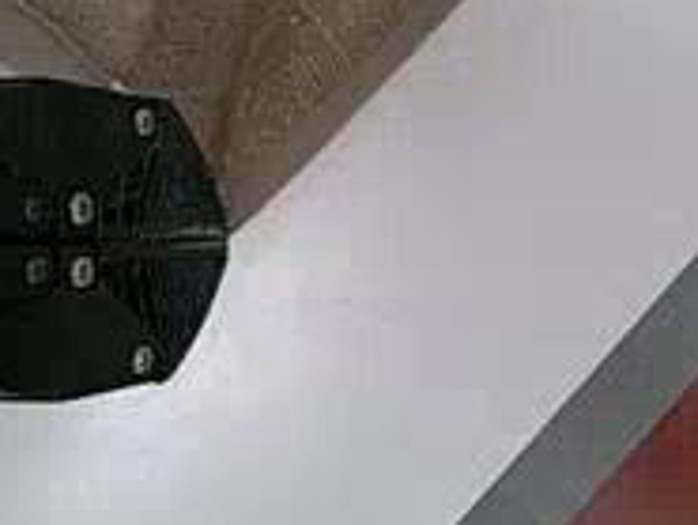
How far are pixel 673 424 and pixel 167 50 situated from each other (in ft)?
6.667

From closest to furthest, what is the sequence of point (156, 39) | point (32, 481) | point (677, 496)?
point (156, 39), point (32, 481), point (677, 496)

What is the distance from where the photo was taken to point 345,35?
27.6cm

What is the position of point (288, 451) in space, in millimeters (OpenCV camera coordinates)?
(-23, 79, 357)

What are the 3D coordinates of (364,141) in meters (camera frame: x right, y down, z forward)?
(0.007, -0.044, 0.302)

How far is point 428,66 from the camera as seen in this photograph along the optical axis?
297 millimetres

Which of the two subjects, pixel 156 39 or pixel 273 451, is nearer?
pixel 156 39

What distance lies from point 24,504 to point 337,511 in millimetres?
133

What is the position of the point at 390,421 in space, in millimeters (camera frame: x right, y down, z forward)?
(20, 71, 375)

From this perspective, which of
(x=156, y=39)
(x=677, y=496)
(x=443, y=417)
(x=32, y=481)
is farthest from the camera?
(x=677, y=496)

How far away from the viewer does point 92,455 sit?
0.318 meters

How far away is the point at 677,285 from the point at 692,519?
0.944 metres

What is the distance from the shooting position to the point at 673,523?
2270mm

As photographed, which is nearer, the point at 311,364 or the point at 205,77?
the point at 205,77

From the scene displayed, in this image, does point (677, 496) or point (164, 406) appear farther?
point (677, 496)

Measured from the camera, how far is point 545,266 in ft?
1.212

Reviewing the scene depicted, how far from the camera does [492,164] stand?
1.081 ft

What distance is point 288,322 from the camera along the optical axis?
0.327m

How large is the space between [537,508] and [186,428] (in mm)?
1732

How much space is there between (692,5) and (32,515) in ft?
1.086

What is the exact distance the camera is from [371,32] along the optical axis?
10.98 inches

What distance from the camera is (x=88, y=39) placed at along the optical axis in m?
0.247

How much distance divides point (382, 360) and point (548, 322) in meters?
0.088
